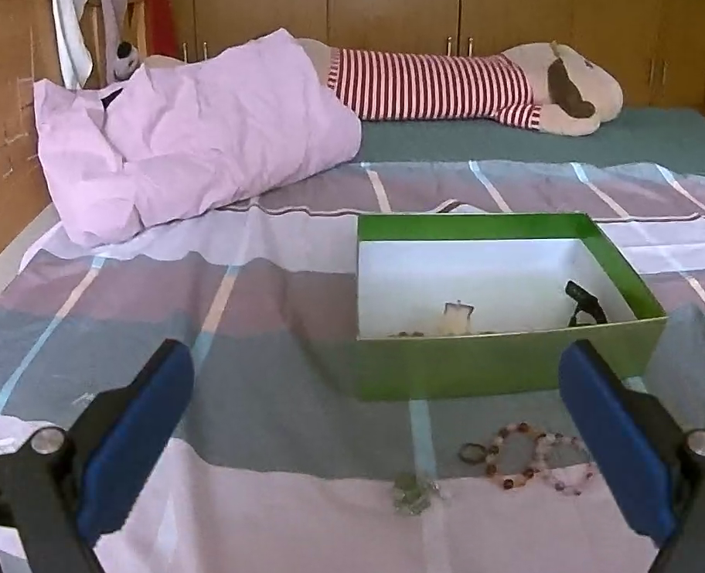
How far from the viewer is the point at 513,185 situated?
0.751 metres

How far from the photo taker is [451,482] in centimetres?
32.1

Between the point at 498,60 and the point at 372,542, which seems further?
the point at 498,60

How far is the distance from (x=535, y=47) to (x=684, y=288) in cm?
86.9

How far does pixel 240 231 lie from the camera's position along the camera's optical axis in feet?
2.048

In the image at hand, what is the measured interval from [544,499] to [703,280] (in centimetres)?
41.0

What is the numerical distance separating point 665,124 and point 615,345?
1.152m

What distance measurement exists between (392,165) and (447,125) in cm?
30.7

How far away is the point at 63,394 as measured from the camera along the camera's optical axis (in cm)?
37.2

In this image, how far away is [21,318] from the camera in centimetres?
45.2

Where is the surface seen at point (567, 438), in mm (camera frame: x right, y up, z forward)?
(167, -127, 339)

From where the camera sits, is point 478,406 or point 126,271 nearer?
point 478,406

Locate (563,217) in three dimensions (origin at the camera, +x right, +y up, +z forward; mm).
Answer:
(244, 74, 509)

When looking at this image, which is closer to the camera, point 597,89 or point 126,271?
point 126,271

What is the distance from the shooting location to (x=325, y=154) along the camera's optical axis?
76.4 cm

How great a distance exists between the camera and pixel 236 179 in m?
0.661

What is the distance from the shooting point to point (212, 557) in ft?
0.870

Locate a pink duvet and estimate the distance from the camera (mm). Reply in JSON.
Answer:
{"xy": [204, 137], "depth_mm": 649}

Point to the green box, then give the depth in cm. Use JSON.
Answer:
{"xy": [509, 359], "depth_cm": 36.3}
